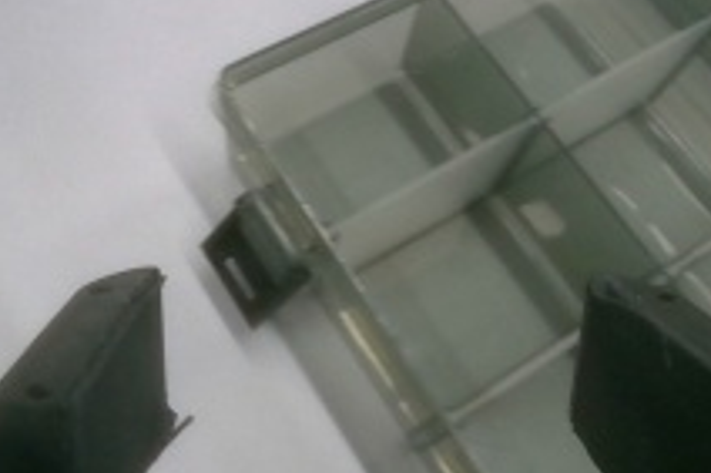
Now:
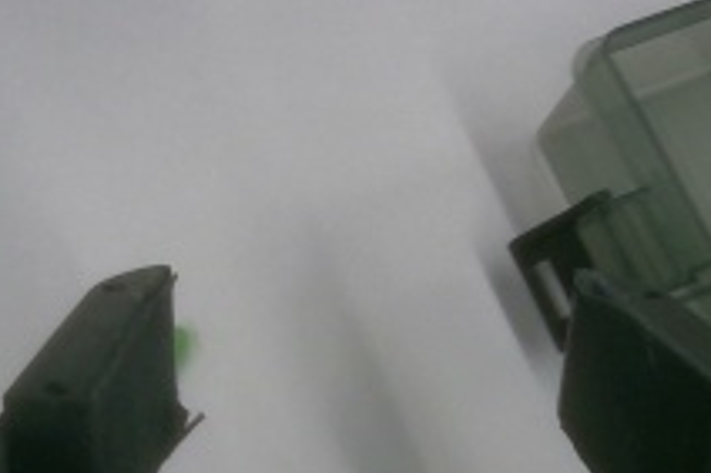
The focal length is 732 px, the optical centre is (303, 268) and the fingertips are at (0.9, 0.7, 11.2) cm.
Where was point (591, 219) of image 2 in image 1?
[248, 220]
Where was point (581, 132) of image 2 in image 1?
[233, 149]
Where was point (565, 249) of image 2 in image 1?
[239, 246]
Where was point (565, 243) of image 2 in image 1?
[237, 241]
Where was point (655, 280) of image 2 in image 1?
[296, 263]
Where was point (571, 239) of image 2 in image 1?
[240, 238]
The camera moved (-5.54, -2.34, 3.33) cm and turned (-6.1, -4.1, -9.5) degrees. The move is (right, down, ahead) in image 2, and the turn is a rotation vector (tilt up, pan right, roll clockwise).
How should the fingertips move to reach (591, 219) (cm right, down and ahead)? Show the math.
Match in image 1: (248, 220)
Lens distortion: small
With the camera's turn undone = (248, 220) rotated by (6.1, 4.1, 9.5) degrees = (315, 137)
Shift in x = 315 - 591 = -276 px
Pixels from centre = 315 - 303 = 12 px
Depth = (focal length * move right - pixels from centre * move ahead) / shift = (732 * (-5.54) - 12 * 3.33) / (-276) = (-4055.28 - 39.96) / (-276) = -4095.24 / (-276) = 14.8 cm
Right of the camera = (x - centre x) * depth / focal length = (591 - 303) * 14.8 / 732 = 5.8 cm
Down from the camera = (y - centre y) * depth / focal length = (219 - 268) * 14.8 / 732 = -1.0 cm
Offset = (right, down, depth) - fingertips = (5.8, -1.0, 14.8) - (0.9, 0.7, 11.2) = (4.9, -1.7, 3.6) cm
Between the fingers? no
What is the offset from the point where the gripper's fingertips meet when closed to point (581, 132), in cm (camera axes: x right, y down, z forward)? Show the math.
Match in image 1: (233, 149)
Lens distortion: small
With the camera's turn undone = (233, 149) rotated by (6.1, 4.1, 9.5) degrees = (312, 62)
Shift in x = 312 - 581 = -269 px
Pixels from centre = 312 - 303 = 9 px
Depth = (focal length * move right - pixels from centre * move ahead) / shift = (732 * (-5.54) - 9 * 3.33) / (-269) = (-4055.28 - 29.97) / (-269) = -4085.25 / (-269) = 15.2 cm
Right of the camera = (x - centre x) * depth / focal length = (581 - 303) * 15.2 / 732 = 5.8 cm
Down from the camera = (y - centre y) * depth / focal length = (132 - 268) * 15.2 / 732 = -2.8 cm
Offset = (right, down, depth) - fingertips = (5.8, -2.8, 15.2) - (0.9, 0.7, 11.2) = (4.9, -3.5, 4.0) cm
Between the fingers? no
